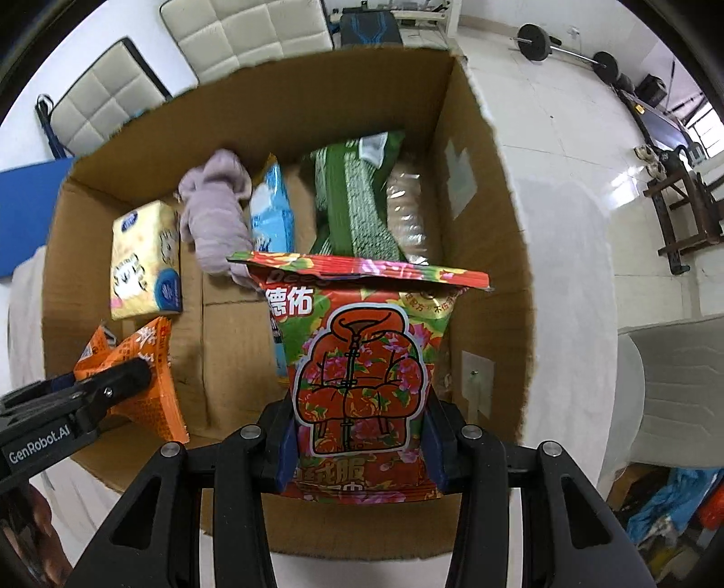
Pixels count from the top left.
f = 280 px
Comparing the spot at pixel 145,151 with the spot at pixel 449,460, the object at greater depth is the spot at pixel 145,151.
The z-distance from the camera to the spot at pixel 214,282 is 8.1in.
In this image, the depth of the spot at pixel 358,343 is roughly 3.4in.
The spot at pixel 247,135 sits 6.2in from the camera.
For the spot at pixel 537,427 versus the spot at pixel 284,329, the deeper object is the spot at pixel 537,427.
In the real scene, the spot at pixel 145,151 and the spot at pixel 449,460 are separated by 10.3in, point to point.
